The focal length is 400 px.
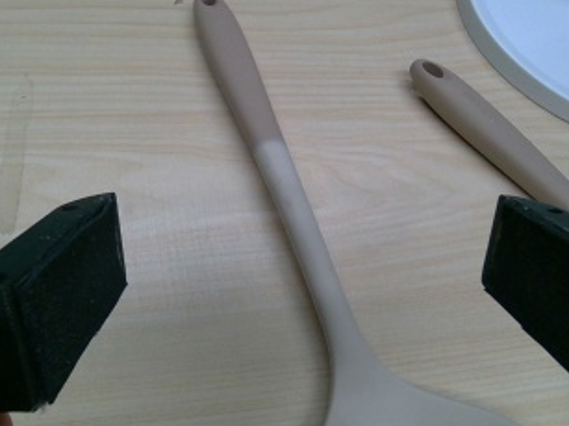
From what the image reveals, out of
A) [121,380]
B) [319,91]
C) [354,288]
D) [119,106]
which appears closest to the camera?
[121,380]

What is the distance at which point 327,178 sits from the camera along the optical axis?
202 mm

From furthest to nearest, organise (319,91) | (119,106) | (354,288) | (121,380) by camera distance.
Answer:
(319,91) > (119,106) > (354,288) > (121,380)

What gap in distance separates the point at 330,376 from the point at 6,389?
0.378 feet

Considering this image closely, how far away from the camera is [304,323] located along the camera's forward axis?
0.169 m

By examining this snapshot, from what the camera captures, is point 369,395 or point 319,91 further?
point 319,91

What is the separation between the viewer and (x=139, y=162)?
19.2cm

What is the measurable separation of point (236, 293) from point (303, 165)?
73 mm

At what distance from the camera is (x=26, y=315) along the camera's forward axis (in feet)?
0.201

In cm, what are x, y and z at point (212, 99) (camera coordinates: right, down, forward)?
(-3.9, -6.1, 21.4)

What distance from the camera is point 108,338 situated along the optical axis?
156 mm

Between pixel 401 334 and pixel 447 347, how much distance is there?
0.021 m

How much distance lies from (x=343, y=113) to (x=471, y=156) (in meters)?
0.074

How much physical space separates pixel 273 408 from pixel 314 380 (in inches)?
0.75

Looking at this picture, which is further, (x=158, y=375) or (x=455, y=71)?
(x=455, y=71)

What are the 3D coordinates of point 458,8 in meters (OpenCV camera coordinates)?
(0.120, -0.141, 0.277)

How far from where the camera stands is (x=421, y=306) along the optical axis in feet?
0.590

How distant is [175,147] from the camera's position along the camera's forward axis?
198mm

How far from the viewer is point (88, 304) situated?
0.258ft

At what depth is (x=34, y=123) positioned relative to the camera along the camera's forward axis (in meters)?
0.193

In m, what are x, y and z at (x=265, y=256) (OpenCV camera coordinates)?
(-0.008, 0.019, 0.180)

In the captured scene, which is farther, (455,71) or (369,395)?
(455,71)

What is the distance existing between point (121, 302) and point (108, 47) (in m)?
0.145
